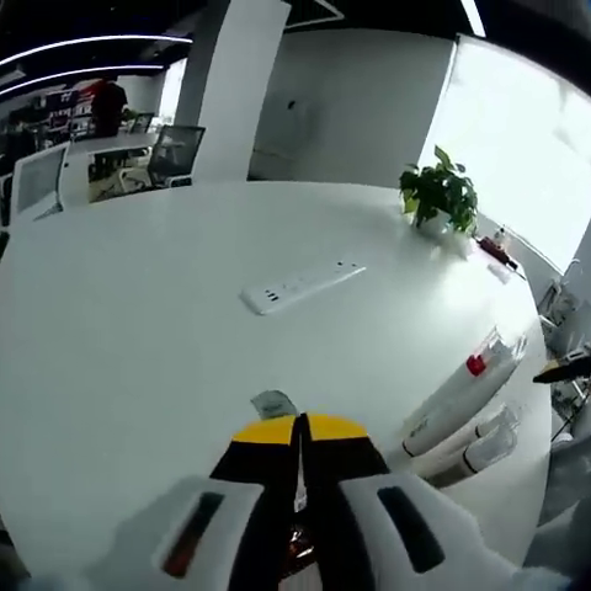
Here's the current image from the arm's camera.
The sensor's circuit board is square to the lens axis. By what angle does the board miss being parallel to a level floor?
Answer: around 54 degrees
